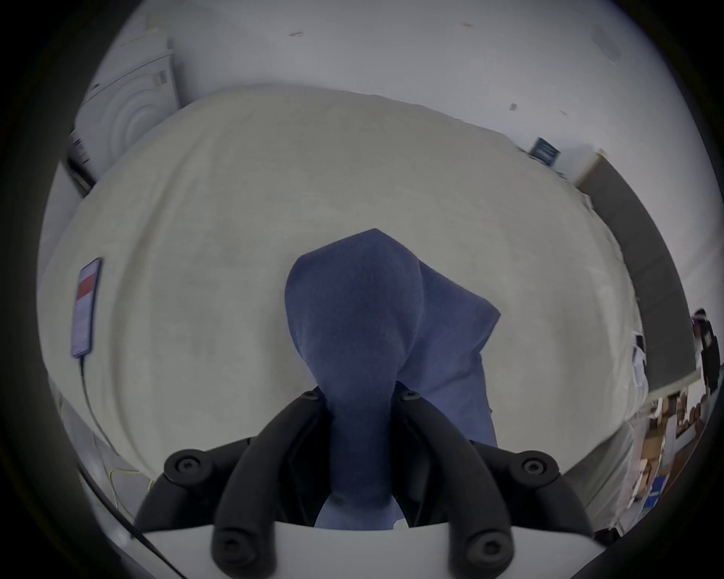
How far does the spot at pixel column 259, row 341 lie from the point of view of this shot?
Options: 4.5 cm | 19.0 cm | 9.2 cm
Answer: 19.0 cm
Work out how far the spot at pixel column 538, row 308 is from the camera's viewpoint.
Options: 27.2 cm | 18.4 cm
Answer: 27.2 cm
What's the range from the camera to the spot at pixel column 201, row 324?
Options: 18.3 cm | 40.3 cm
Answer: 18.3 cm
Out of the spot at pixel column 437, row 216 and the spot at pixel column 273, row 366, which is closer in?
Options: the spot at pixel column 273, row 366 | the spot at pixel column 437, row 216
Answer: the spot at pixel column 273, row 366
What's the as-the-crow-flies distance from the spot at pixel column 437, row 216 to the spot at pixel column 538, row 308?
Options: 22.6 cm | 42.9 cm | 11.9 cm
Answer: 22.6 cm
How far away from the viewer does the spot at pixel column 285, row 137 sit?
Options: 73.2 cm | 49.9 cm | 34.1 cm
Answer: 34.1 cm
